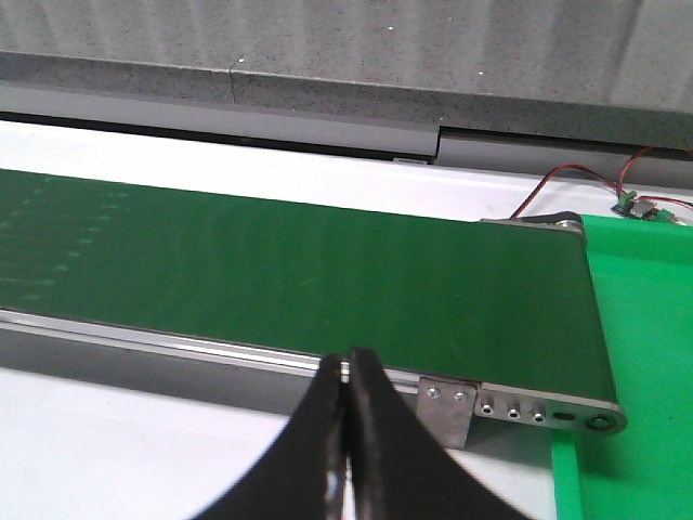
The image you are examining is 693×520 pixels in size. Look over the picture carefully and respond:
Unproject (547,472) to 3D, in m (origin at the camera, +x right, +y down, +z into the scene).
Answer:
(0.128, 0.141, 0.336)

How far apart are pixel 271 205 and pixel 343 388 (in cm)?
34.5

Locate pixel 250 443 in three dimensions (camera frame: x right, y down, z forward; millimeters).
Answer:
(-61, 128, 351)

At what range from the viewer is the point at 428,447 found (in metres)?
0.08

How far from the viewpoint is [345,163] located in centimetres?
59.8

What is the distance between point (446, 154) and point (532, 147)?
8.8cm

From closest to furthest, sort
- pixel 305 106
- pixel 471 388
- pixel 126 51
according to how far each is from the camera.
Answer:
pixel 471 388 → pixel 305 106 → pixel 126 51

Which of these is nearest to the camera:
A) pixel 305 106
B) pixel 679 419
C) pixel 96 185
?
pixel 679 419

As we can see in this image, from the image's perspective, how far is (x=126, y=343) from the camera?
1.121ft

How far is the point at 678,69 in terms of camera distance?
558 millimetres

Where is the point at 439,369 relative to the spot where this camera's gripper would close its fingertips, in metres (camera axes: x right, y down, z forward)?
(0.053, 0.040, 0.197)

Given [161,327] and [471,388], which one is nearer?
[471,388]

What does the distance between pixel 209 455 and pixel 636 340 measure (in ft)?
1.05

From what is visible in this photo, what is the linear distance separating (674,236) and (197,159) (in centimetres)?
47.8

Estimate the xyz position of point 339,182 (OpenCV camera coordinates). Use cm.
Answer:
(-0.4, -6.9, 57.0)

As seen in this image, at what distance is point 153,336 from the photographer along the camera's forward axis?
337 mm

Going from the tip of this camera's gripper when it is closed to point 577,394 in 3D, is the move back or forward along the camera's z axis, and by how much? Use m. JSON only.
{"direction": "forward", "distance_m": 0.182}

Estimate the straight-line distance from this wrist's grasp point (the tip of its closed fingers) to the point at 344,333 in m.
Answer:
0.22

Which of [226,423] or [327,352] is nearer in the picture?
[327,352]

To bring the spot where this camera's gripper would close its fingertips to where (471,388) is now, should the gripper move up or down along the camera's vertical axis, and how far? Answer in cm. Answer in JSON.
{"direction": "down", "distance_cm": 4.8}

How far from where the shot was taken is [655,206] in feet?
1.69

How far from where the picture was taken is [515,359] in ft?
1.04

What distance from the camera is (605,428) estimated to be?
0.30m

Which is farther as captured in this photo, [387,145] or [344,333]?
[387,145]

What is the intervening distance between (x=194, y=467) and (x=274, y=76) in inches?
14.86

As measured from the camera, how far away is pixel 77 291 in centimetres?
36.1

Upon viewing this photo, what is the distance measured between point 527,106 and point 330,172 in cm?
21.0
